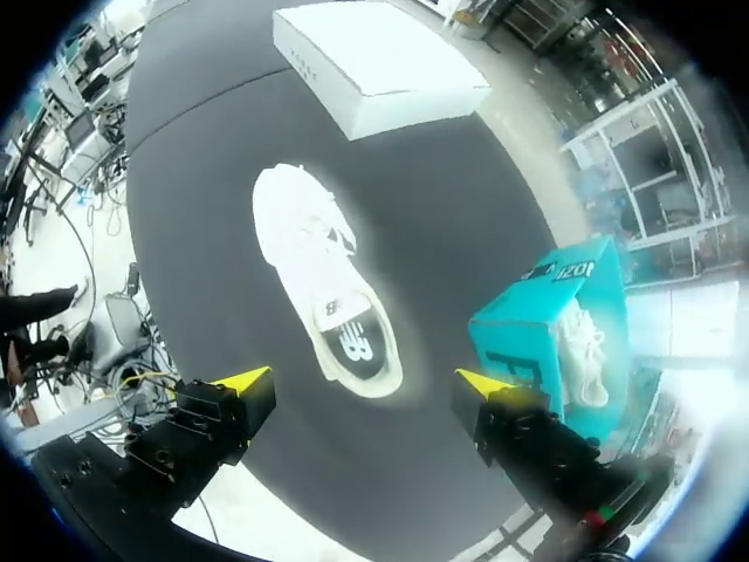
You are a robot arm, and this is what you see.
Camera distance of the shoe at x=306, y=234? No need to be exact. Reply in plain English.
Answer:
Around 9 in.
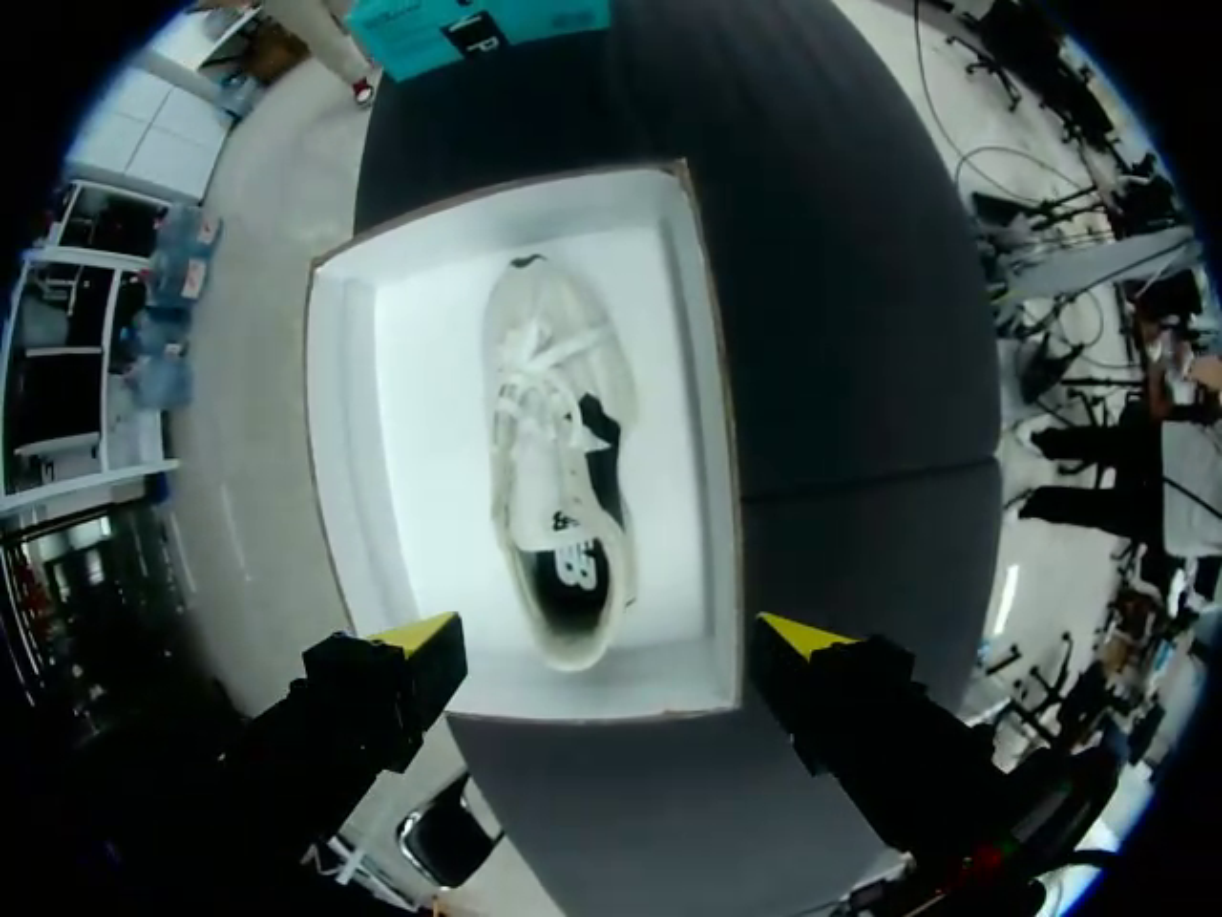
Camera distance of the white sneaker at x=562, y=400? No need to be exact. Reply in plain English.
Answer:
Around 10 in.
